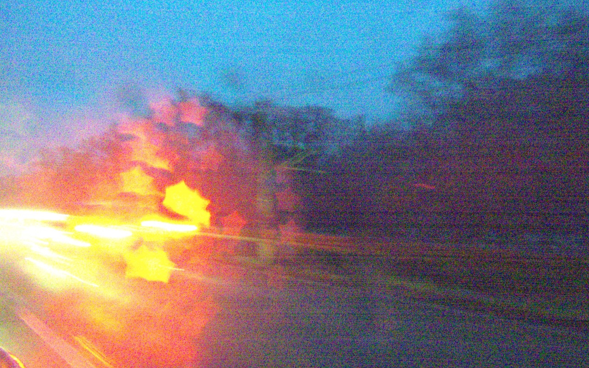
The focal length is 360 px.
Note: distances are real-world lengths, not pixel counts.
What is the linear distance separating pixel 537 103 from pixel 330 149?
37.1m

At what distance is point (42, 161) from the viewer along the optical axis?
80.6 m

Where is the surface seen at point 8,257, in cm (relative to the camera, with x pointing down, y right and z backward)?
(190, -754, -966)

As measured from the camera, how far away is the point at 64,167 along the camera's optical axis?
244ft

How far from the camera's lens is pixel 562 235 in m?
27.7

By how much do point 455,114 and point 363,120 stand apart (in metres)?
17.1

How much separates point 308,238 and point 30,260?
6.95 meters

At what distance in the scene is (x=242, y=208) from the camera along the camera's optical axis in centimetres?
4695

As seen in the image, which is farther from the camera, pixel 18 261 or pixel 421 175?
pixel 421 175

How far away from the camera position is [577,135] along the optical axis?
91.6 ft

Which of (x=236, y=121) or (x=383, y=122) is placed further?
(x=236, y=121)

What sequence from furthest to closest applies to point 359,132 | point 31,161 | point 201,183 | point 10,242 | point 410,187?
point 31,161 → point 359,132 → point 201,183 → point 410,187 → point 10,242

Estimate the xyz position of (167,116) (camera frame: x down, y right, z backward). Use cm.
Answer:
(-880, -1709, -4912)

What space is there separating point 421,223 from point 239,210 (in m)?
25.4

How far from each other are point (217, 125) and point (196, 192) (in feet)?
36.9

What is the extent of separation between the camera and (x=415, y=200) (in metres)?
23.5

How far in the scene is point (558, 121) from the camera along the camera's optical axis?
17201mm

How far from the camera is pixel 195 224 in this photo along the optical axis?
18.8ft

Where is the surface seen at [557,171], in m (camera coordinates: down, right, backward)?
(-0.93, 20.57, -27.47)

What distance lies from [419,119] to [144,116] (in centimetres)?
3960

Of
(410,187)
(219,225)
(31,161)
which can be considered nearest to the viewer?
(219,225)

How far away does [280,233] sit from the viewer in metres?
7.75
